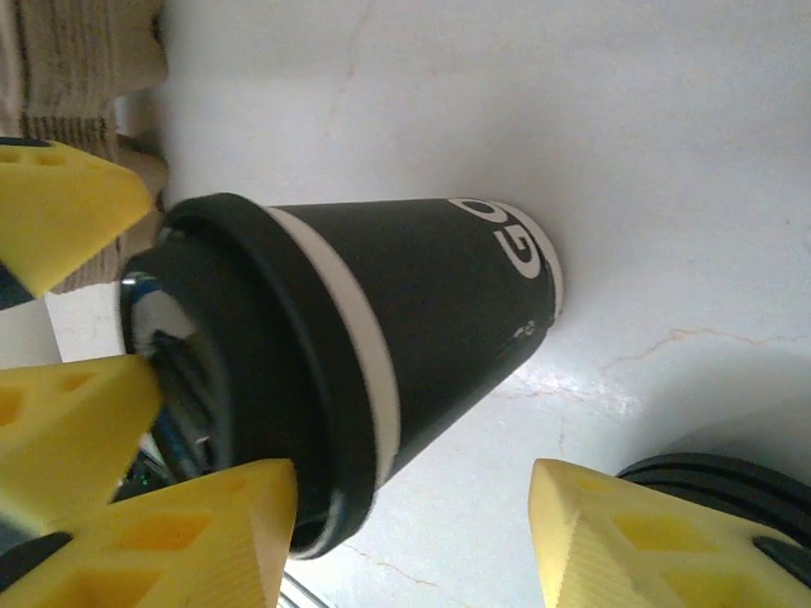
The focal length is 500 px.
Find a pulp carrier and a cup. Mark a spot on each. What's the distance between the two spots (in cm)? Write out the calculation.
Pulp carrier: at (74, 57), depth ~ 24.0 cm
Cup: at (418, 290), depth ~ 10.9 cm
Gap across the image ~ 20.1 cm
Depth gap = 24.0 - 10.9 = 13.1 cm
Straight-line distance = sqrt(gap across the image**2 + depth gap**2) = sqrt(20.1**2 + 13.1**2) = 24.0 cm
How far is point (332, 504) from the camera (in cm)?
9.2
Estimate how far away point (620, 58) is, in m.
0.15
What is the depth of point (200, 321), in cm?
8.6
